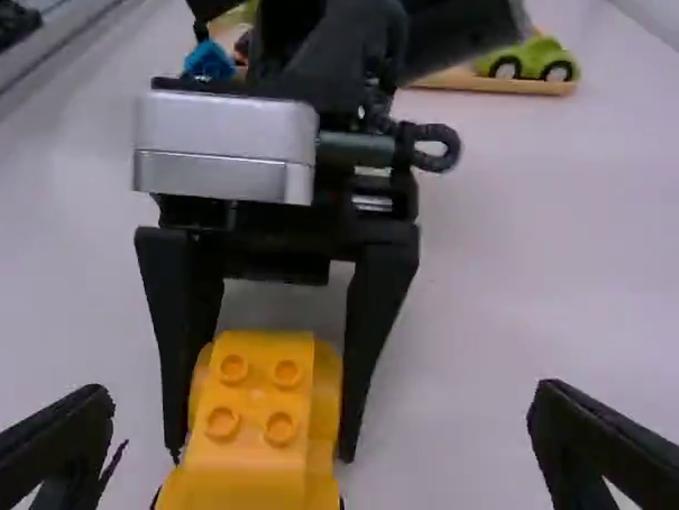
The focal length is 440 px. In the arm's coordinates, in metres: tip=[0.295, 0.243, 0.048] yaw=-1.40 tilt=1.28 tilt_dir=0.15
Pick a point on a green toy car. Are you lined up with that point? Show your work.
Green toy car: pixel (528, 62)
Where the gripper would land if lowered straight down: (314, 486)
Offset right in the image ≈ 0.198 m
Offset up in the image ≈ 0.372 m
Image right, in the arm's axes = (cos(yaw), sin(yaw)) = (cos(-1.40), sin(-1.40)) = (0.170, -0.985)
Image up, in the arm's axes = (-sin(yaw), cos(yaw)) = (0.985, 0.170)
Move = offset right × image right + offset up × image up = 0.198 × (0.170, -0.985) + 0.372 × (0.985, 0.170) = (0.400, -0.132) m
Goal = tip + move = (0.295, 0.243) + (0.400, -0.132) = (0.695, 0.111) m
Length of the move = √(0.400² + (-0.132)²) = 0.421 m
Lined up (within 0.02 m)? 0.421 ≥ 0.02, so no
